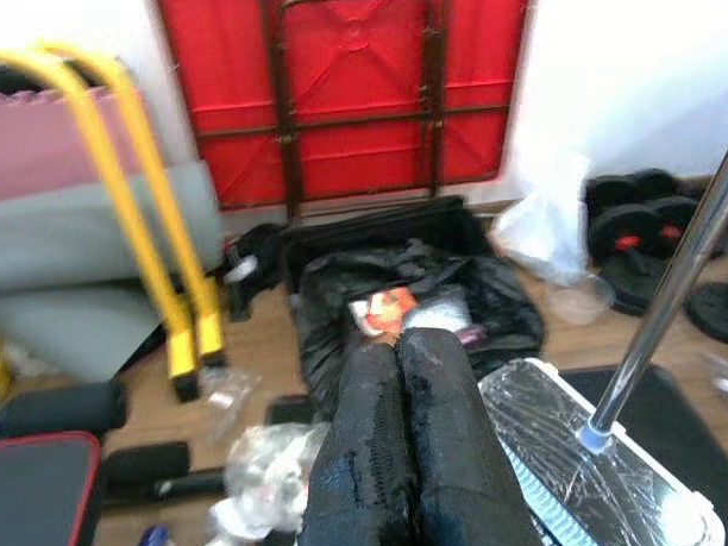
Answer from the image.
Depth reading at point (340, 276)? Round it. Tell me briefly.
Around 112cm.

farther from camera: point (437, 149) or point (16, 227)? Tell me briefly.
It would be point (437, 149).

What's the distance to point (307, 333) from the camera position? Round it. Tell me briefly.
It's about 93cm away.

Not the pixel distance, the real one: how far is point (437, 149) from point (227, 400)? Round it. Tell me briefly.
83cm or so.

